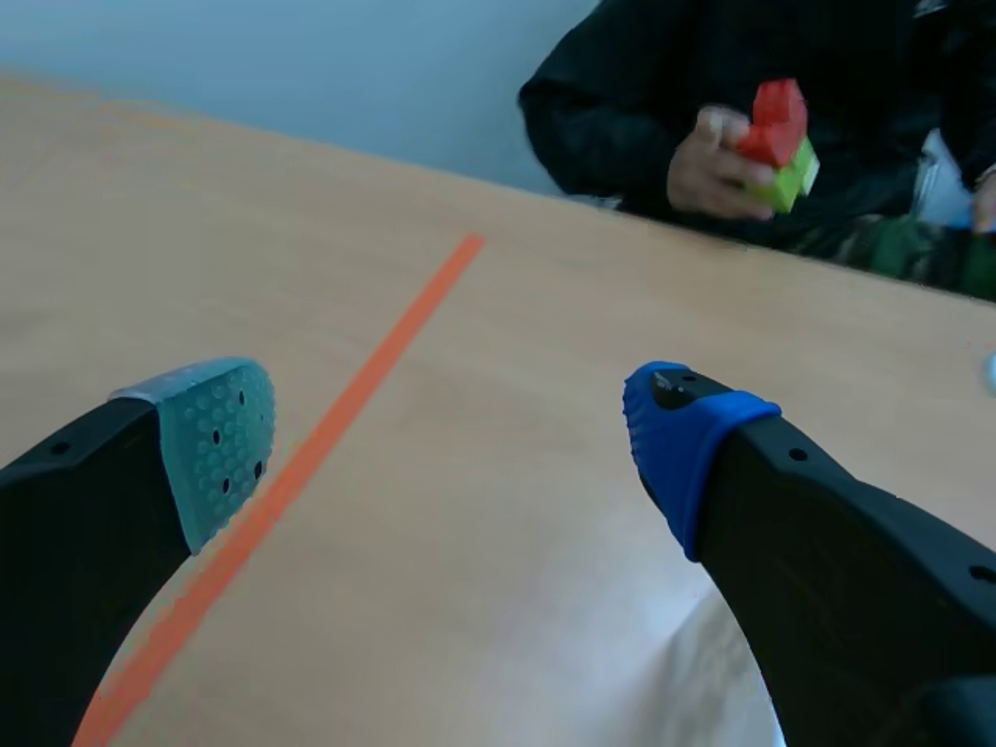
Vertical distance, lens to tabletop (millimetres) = 339
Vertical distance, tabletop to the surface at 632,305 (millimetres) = 0
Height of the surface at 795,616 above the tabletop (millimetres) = 257
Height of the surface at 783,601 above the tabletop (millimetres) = 256
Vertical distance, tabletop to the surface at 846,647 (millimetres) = 264
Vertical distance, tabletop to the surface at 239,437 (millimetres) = 236
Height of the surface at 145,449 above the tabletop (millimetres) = 255
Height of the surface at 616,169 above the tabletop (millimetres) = 28
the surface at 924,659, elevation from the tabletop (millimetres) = 274
